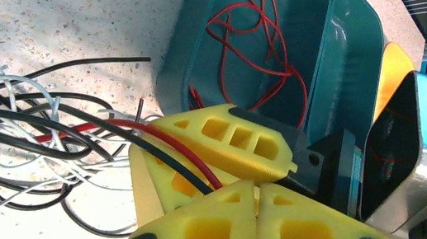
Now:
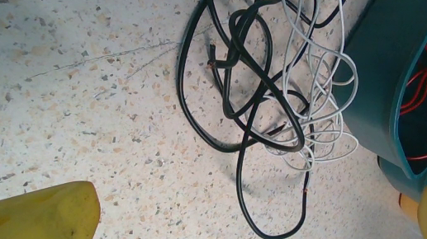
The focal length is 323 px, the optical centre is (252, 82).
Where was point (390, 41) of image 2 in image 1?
[179, 60]
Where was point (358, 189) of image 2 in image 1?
hidden
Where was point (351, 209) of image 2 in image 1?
hidden
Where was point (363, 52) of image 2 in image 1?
[167, 74]
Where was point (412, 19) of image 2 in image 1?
[191, 33]
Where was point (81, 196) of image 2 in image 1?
on the gripper
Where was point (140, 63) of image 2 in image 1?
out of view
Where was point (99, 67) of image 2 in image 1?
out of view
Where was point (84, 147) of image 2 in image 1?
out of view
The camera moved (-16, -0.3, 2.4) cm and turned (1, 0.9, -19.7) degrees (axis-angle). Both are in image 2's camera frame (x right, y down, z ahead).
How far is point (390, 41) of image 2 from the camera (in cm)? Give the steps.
Same point in image 1: (179, 60)
Lens distortion: small
Corrected for the turn = (179, 60) rotated by (-1, -0.9, 19.7) degrees = (185, 41)
Disparity in x = 185 - 390 = -205 px
Pixels from centre = 185 - 252 = -67 px
Depth = (focal length * move right - pixels from centre * move ahead) / disparity = (323 * (-16) - (-67) * 2.4) / (-205) = (-5168 - (-160.8)) / (-205) = -5007.2 / (-205) = 24.4 cm
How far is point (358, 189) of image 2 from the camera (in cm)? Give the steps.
Same point in image 1: hidden, so can't triangulate
Estimated depth ≈ 38.3 cm
